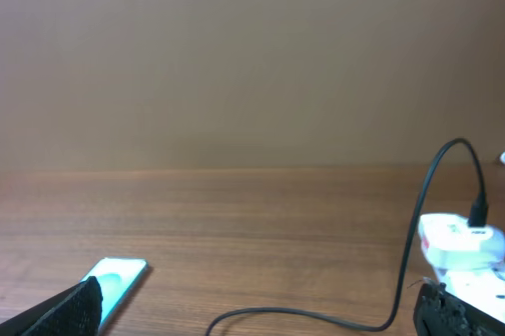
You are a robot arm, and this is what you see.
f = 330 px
[request] Is the white adapter @ x=459, y=246 left or right of the gripper, and by how much?
a: 0.19 m to the left b: 0.19 m to the right
[reply] b
[request] After going 0.41 m forward, am I still short of the white adapter @ x=459, y=246?
a: Yes b: No
[reply] b
